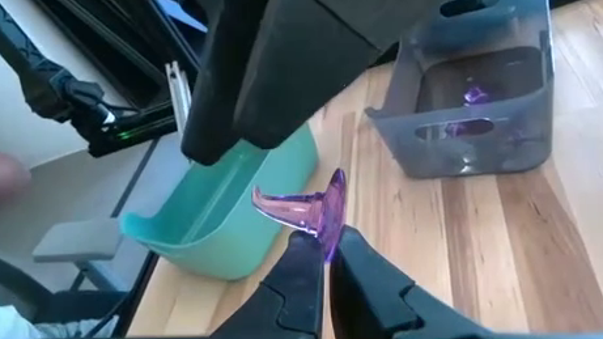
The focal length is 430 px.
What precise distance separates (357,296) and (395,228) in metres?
0.302

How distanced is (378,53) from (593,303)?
0.809ft

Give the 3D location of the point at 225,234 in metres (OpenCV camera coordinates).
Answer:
(-0.063, 0.054, 0.348)

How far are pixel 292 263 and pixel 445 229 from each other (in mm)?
287

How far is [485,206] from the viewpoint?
34.0cm

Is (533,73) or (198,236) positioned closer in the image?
(533,73)

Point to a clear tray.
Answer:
(479, 96)

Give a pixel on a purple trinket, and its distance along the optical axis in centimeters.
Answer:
[306, 211], 11.8 centimeters

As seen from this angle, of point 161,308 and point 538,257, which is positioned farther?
point 161,308

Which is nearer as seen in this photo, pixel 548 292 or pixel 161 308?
pixel 548 292

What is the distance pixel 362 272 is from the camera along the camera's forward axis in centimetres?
7.9

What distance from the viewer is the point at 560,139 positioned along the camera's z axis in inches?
13.90

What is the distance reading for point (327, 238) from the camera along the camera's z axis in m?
0.098

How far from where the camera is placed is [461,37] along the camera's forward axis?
467 mm

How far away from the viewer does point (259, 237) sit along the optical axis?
0.389 metres

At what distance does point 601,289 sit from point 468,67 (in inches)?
10.70

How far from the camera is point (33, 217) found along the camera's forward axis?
2.836 metres

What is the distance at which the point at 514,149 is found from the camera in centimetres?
32.8

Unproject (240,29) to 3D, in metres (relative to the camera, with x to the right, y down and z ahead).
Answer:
(-0.022, -0.050, 0.151)
